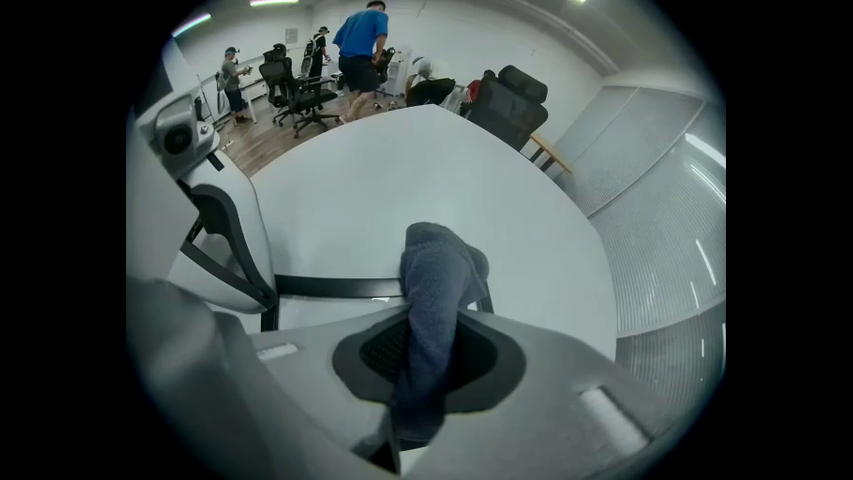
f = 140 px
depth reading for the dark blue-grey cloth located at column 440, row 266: 8.9 cm
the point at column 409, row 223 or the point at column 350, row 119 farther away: the point at column 350, row 119
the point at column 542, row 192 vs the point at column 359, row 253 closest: the point at column 359, row 253
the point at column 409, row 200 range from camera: 17.8 cm
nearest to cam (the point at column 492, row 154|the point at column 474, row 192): the point at column 474, row 192
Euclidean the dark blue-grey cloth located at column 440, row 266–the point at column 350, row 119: 256.8 cm
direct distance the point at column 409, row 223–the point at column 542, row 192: 43.3 cm
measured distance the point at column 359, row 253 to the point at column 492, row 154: 41.2 cm
